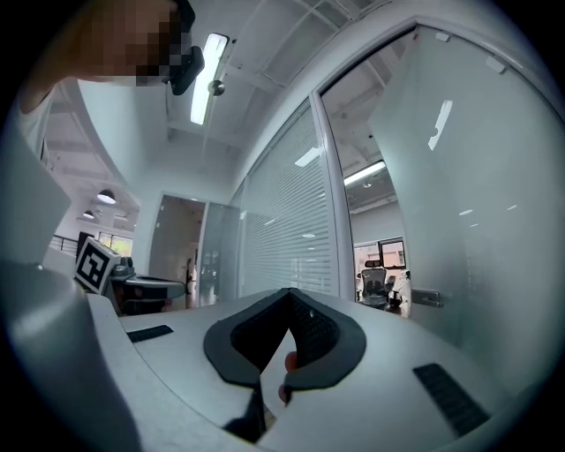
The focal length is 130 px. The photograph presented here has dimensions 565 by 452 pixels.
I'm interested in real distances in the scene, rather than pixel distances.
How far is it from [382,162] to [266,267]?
8.319 feet

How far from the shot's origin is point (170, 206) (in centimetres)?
207.1

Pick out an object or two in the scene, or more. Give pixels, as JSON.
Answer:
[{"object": "handle", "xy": [425, 297]}, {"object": "office chair", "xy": [375, 284]}]

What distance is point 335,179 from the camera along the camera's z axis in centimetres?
47.5

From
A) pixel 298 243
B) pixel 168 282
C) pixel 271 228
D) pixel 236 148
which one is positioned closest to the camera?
pixel 168 282

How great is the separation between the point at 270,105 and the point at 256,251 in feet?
5.923

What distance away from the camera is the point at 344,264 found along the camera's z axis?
1.271 ft

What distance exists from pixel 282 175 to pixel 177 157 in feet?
8.396

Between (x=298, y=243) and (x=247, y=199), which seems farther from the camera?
(x=247, y=199)

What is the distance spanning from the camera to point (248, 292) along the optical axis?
100.3 centimetres

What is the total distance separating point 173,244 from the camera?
6.824 ft

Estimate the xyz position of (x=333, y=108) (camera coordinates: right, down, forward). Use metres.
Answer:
(0.776, -1.848, 1.667)

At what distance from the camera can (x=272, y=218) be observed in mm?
852

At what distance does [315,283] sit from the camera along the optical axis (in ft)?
1.566

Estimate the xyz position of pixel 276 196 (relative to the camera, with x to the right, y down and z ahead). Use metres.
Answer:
(-0.051, -0.177, 0.854)

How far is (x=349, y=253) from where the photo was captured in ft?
1.300

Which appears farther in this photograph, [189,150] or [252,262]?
[189,150]

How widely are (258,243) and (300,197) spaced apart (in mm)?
516
